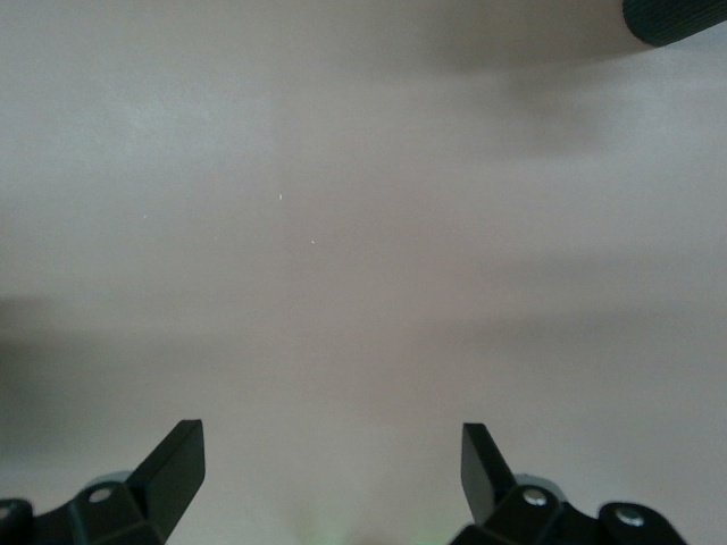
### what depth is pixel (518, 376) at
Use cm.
Looks like 59 cm.

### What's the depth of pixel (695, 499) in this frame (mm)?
That's 633 mm.

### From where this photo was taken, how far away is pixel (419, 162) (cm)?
Approximately 53 cm.

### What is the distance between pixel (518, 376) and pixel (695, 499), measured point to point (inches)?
Around 13 in, point to point.

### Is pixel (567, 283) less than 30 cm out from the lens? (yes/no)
no

